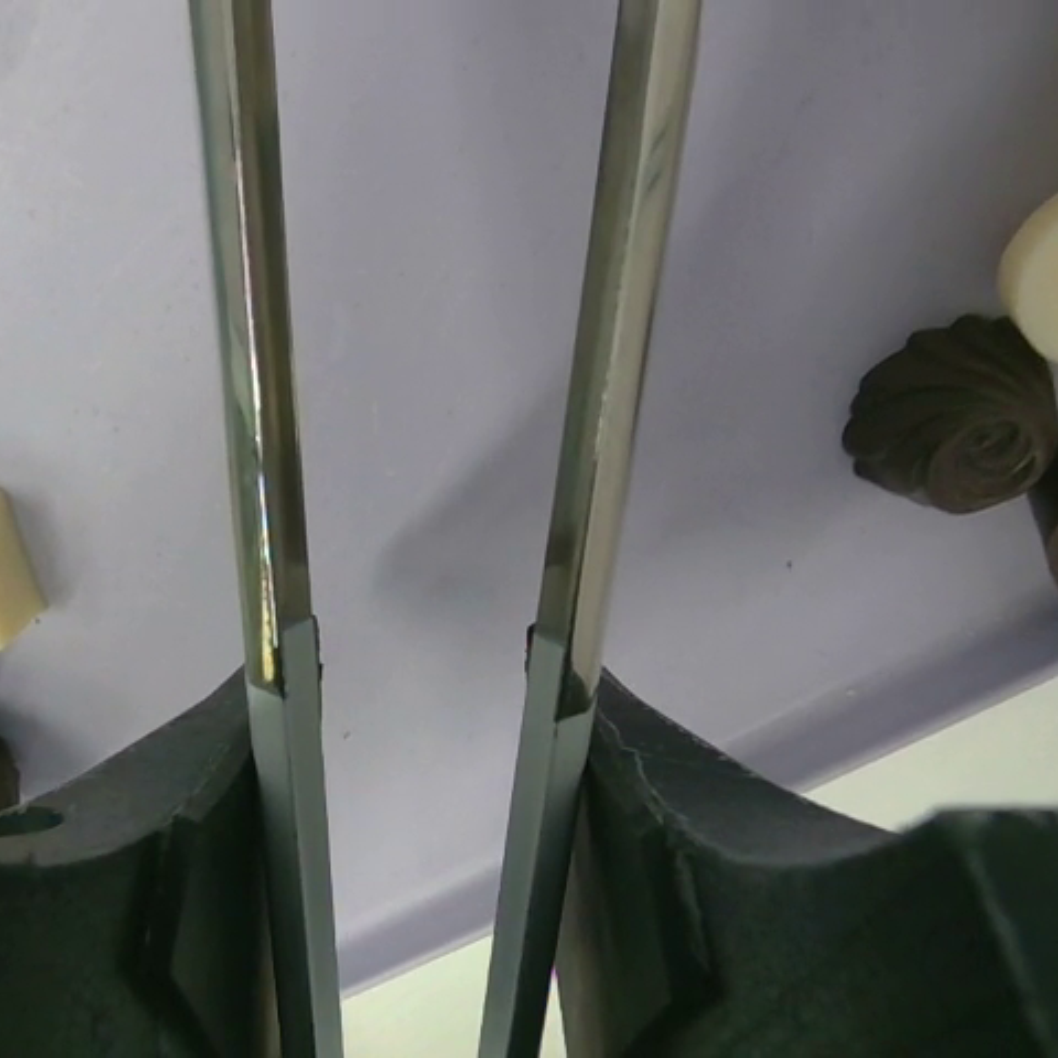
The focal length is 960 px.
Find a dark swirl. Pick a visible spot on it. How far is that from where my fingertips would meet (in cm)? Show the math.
Where the fingertips would meet: at (421, 640), depth ≈ 15.0 cm
Dark swirl: at (951, 413), depth ≈ 13.4 cm
Forward = object depth - fingertip depth = 13.4 - 15.0 = -1.6 cm
Right of the fingertips ≈ 7.5 cm
Down from the fingertips ≈ -3.4 cm
Straight-line distance = sqrt(forward^2 + right^2 + down^2) = sqrt((-1.6)^2 + 7.5^2 + (-3.4)^2) = 8.4 cm
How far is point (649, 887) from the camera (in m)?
0.065
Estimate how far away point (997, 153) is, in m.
0.126
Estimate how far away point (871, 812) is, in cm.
19.6
